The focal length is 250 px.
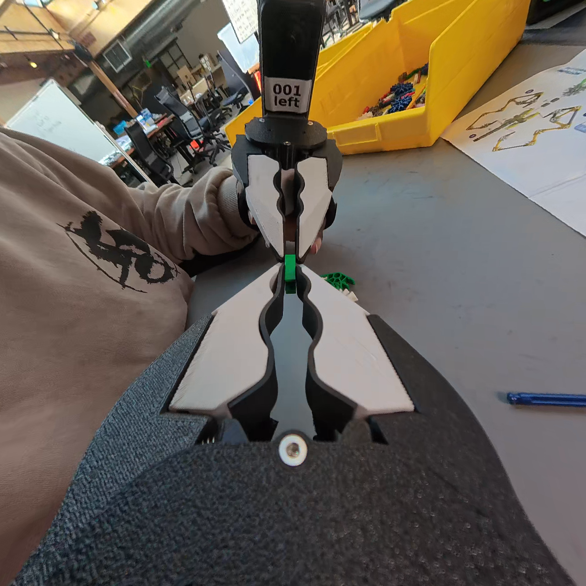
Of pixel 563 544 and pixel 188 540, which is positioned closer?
pixel 188 540

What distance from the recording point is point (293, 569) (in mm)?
38

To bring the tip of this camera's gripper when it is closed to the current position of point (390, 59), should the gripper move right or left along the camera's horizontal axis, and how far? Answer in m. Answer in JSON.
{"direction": "right", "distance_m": 0.183}

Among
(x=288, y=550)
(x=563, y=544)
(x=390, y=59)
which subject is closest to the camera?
(x=288, y=550)

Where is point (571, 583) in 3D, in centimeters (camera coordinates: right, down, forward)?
(4.6, 4.8, 4.0)

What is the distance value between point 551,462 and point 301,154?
24.8 cm

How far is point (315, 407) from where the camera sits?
0.247ft

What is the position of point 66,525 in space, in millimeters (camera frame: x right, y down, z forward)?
(-41, 42, 45)

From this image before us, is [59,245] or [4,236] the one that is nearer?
[4,236]

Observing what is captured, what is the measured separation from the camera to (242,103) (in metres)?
4.93

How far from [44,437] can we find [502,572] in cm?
25.9

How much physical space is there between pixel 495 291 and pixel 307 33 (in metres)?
0.22

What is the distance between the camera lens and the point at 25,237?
0.22m

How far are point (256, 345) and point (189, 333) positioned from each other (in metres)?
0.03

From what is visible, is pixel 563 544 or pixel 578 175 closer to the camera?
pixel 563 544

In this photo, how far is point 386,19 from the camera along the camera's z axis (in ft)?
8.46

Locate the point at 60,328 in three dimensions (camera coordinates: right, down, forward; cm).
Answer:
(-19.8, 3.1, 20.9)

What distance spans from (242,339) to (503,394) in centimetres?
15.1

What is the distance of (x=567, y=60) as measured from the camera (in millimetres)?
288

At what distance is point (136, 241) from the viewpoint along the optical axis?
321 mm

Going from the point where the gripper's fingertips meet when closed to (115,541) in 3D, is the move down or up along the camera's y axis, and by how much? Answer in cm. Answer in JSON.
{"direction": "down", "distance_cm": 5.5}

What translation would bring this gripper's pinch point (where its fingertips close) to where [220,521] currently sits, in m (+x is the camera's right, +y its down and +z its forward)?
(-0.013, 0.054, -0.110)

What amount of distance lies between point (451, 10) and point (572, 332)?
0.55 metres

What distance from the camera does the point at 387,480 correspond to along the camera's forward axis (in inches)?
1.86

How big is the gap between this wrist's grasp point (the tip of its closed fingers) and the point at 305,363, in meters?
0.10

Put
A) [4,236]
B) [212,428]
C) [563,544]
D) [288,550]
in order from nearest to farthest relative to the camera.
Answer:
[288,550] → [212,428] → [563,544] → [4,236]

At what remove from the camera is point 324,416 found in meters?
0.07
